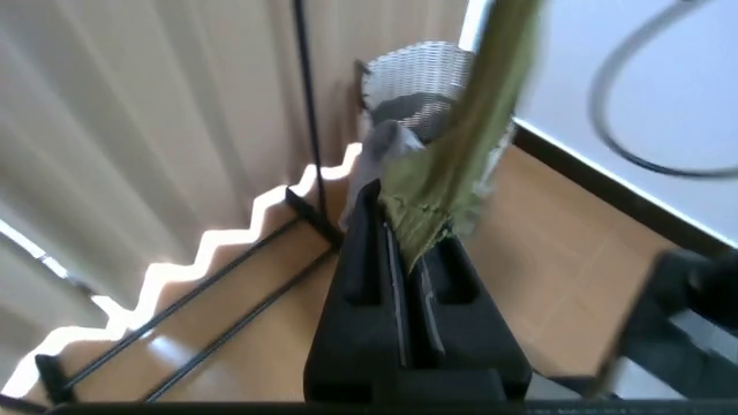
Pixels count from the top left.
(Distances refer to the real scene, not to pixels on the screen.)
Q1. How far is it from point column 271, row 185 over to point column 533, row 176? A rough figure will do. Reply in plain English.
A1. Best guess: 91 centimetres.

Q2. How far is it from point column 19, row 85 over to point column 285, row 92? A rough figure will do. Reply in plain English.
A2. Best guess: 52 centimetres.

Q3. How far is it from point column 674, row 243 over to point column 163, row 127? A rough figure will do. Reply in plain English.
A3. Best guess: 148 centimetres.

Q4. Say the depth of point column 285, row 92. A rough figure will do. Reply in plain English.
A4. Roughly 97 centimetres.

Q5. Which is closer: point column 19, row 85, point column 674, row 243? Reply in plain English.
A5. The nearer one is point column 19, row 85.

